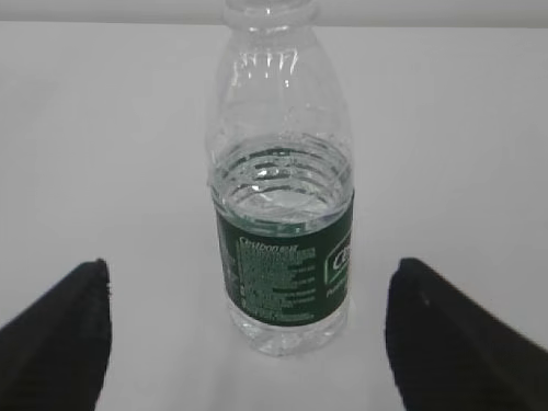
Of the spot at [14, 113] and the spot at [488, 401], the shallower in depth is the spot at [488, 401].
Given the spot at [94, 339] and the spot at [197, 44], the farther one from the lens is the spot at [197, 44].
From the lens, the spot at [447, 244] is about 0.307m away.
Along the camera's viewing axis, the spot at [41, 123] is 0.419m out.
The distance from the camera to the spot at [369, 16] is 0.539m.
